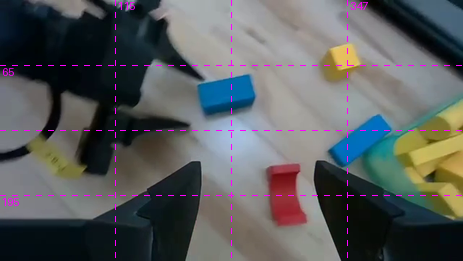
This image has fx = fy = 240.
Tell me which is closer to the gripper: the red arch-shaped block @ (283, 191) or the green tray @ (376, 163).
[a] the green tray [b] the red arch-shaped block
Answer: b
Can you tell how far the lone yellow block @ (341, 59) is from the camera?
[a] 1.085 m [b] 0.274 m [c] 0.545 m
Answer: b
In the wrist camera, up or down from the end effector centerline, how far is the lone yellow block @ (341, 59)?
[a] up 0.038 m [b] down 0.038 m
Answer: a
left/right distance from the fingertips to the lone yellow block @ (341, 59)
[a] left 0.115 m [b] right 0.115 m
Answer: b
